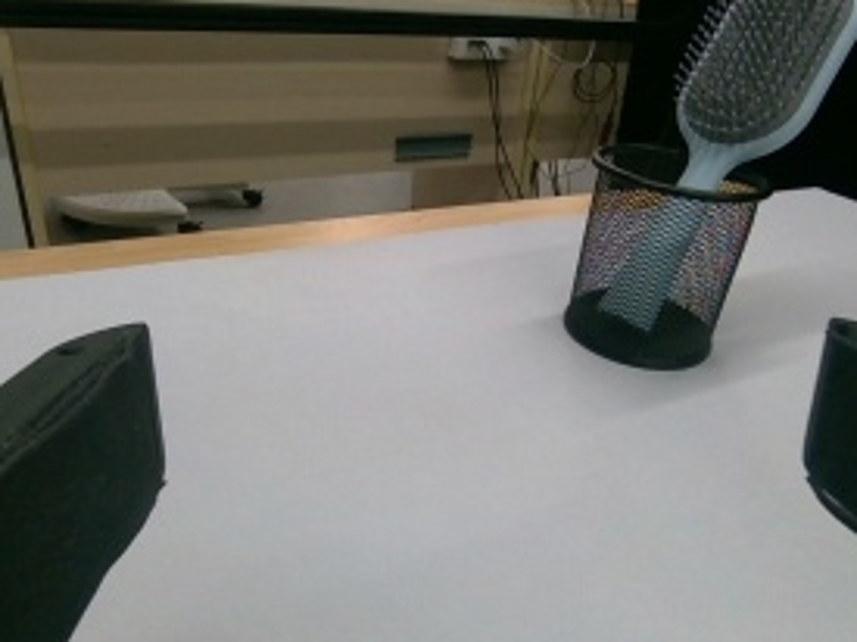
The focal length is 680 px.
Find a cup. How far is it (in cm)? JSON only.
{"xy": [665, 232], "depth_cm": 32.6}
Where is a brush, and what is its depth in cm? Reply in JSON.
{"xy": [783, 17], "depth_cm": 34.5}
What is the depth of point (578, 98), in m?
1.776
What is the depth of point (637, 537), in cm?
24.8
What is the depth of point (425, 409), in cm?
31.0
